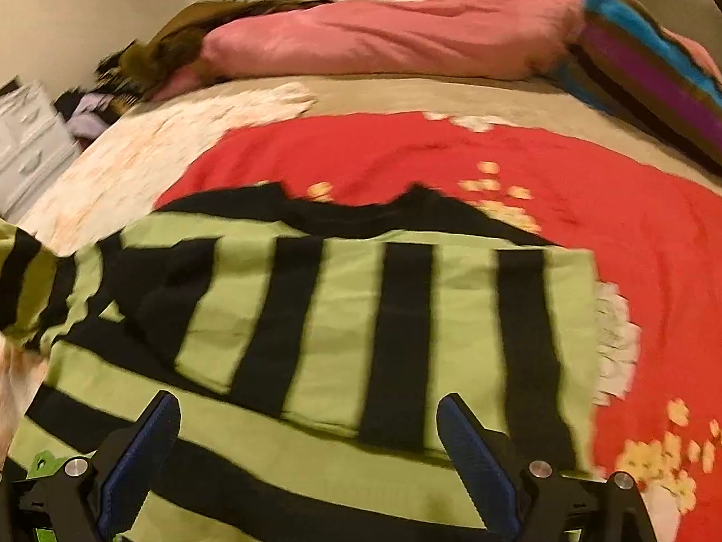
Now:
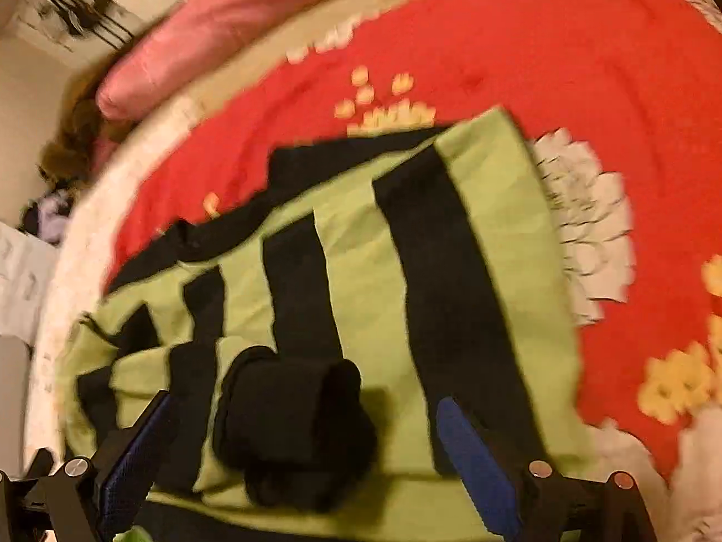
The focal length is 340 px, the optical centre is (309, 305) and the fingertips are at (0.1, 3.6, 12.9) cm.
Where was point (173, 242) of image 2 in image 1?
[271, 201]
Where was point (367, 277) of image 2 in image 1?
[467, 315]
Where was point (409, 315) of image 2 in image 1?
[501, 356]
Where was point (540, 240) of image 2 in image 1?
[587, 344]
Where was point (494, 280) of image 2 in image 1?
[559, 357]
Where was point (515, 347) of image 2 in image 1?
[560, 402]
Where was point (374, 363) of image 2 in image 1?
[460, 377]
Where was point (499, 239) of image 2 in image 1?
[567, 333]
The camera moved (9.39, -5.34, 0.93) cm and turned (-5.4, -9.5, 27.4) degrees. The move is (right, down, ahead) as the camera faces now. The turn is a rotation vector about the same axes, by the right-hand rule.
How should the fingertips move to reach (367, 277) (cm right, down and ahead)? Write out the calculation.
Same point in image 1: (467, 315)
Lens distortion: too large to triangulate
Depth ≈ 17.6 cm
Right of the camera = (x - centre x) · depth / focal length = (367 - 309) · 17.6 / 340 = 3.0 cm
Down from the camera = (y - centre y) · depth / focal length = (277 - 305) · 17.6 / 340 = -1.4 cm
Offset = (right, down, depth) - fingertips = (3.0, -1.4, 17.6) - (0.1, 3.6, 12.9) = (2.9, -5.0, 4.7) cm
If I closed now, would that point be between the fingertips? no
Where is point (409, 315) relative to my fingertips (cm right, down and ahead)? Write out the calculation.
Same point in image 1: (501, 356)
Lens distortion: too large to triangulate
Depth ≈ 15.3 cm
Right of the camera = (x - centre x) · depth / focal length = (409 - 309) · 15.3 / 340 = 4.5 cm
Down from the camera = (y - centre y) · depth / focal length = (315 - 305) · 15.3 / 340 = 0.5 cm
Offset = (right, down, depth) - fingertips = (4.5, 0.5, 15.3) - (0.1, 3.6, 12.9) = (4.4, -3.1, 2.4) cm
If I closed now, would that point be between the fingertips? no
